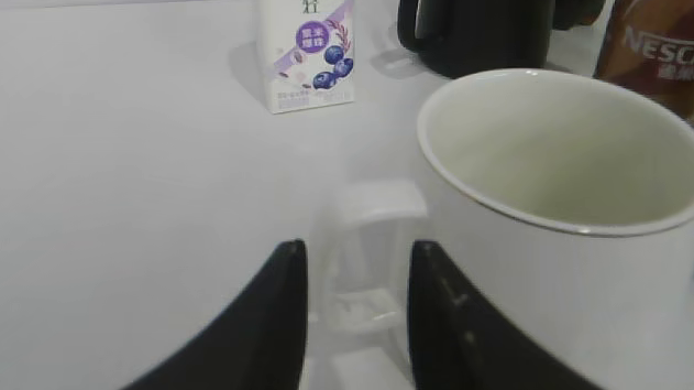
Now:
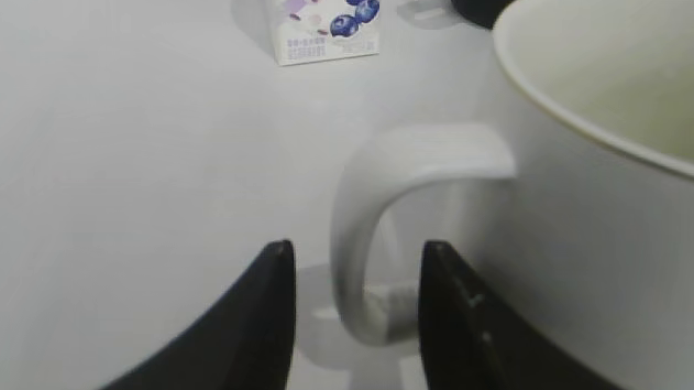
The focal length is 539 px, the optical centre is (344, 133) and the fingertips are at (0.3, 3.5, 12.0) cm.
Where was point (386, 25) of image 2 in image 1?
[360, 77]
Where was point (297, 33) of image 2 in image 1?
[285, 87]
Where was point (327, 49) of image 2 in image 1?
[310, 99]
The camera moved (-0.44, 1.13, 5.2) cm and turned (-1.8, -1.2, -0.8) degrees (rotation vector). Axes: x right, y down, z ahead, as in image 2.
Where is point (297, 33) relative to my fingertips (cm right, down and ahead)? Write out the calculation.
Same point in image 1: (285, 87)
Lens distortion: small
Without the rotation = (285, 87) rotated by (1.8, 1.2, 0.8) degrees = (297, 69)
Shift in y = 69 - 33 = 36 px
Pixels from centre = 69 - 133 = -64 px
Depth = (focal length * move down - pixels from centre * move ahead) / shift = (539 * 1.13 - (-64) * 5.2) / 36 = (609.07 - (-332.8)) / 36 = 941.87 / 36 = 26.2 cm
Right of the camera = (x - centre x) * depth / focal length = (297 - 344) * 26.2 / 539 = -2.3 cm
Down from the camera = (y - centre y) * depth / focal length = (33 - 133) * 26.2 / 539 = -4.9 cm
From the fingertips = (right, down, depth) - fingertips = (-2.3, -4.9, 26.2) - (0.3, 3.5, 12.0) = (-2.6, -8.4, 14.2) cm
Between the fingers? no
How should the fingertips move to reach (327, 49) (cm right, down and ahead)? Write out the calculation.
Same point in image 1: (310, 99)
Lens distortion: small
Without the rotation = (310, 99) rotated by (1.8, 1.2, 0.8) degrees = (322, 82)
Shift in y = 82 - 49 = 33 px
Pixels from centre = 82 - 133 = -51 px
Depth = (focal length * move down - pixels from centre * move ahead) / shift = (539 * 1.13 - (-51) * 5.2) / 33 = (609.07 - (-265.2)) / 33 = 874.27 / 33 = 26.5 cm
Right of the camera = (x - centre x) * depth / focal length = (327 - 344) * 26.5 / 539 = -0.8 cm
Down from the camera = (y - centre y) * depth / focal length = (49 - 133) * 26.5 / 539 = -4.1 cm
From the fingertips = (right, down, depth) - fingertips = (-0.8, -4.1, 26.5) - (0.3, 3.5, 12.0) = (-1.1, -7.6, 14.5) cm
Between the fingers? no
